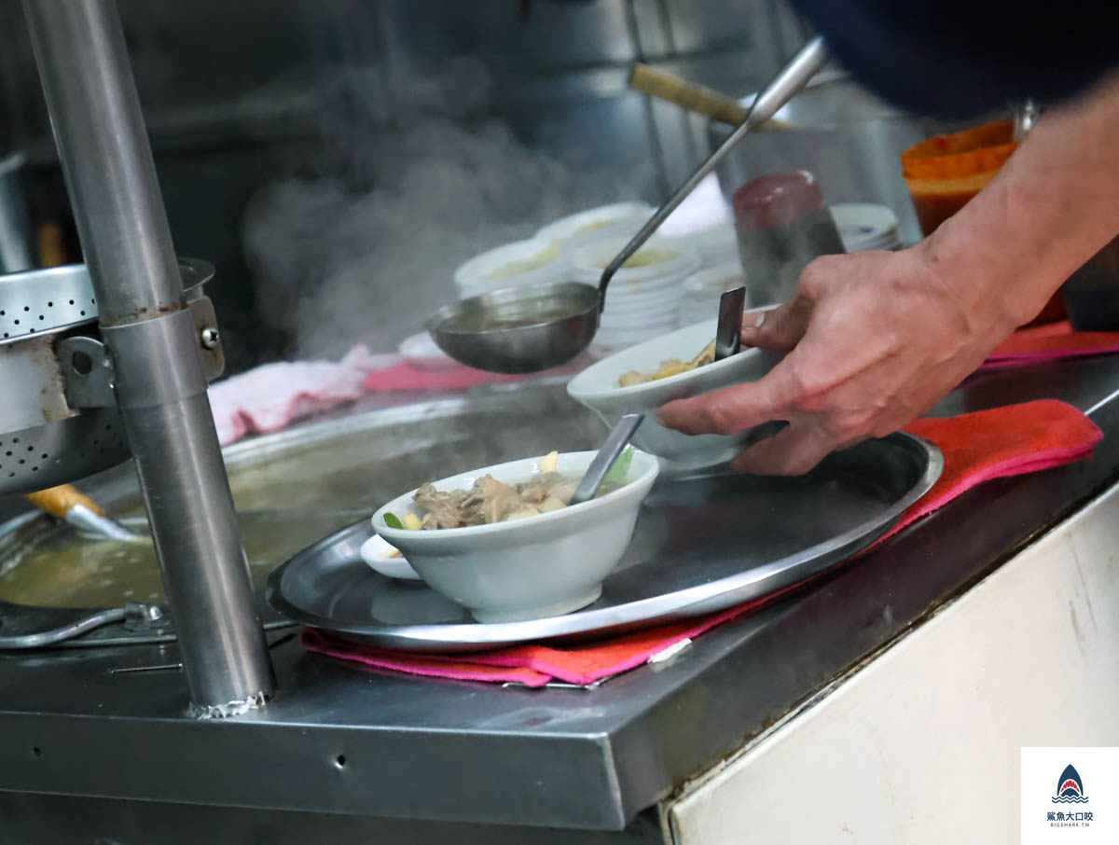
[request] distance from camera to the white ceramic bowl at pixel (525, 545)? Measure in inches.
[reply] Looks like 34.5in.
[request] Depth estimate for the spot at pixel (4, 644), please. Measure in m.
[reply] It's 1.037m away.
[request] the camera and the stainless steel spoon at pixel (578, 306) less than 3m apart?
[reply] Yes.
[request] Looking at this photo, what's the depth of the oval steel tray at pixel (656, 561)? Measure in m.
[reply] Looks like 0.977m.
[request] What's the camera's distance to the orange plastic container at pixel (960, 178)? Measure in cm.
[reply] Approximately 130.6cm.
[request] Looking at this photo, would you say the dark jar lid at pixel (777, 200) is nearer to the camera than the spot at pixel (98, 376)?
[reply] No.
